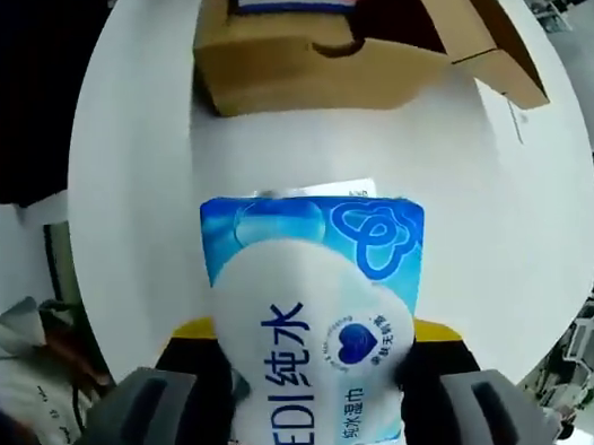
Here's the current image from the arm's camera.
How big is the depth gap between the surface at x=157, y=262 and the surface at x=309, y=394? 4.4 in
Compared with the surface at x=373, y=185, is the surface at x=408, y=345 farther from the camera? no
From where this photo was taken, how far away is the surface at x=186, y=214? 7.1 in
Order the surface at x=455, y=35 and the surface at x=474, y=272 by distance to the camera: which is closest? the surface at x=455, y=35
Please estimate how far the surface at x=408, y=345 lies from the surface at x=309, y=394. 1.5 in
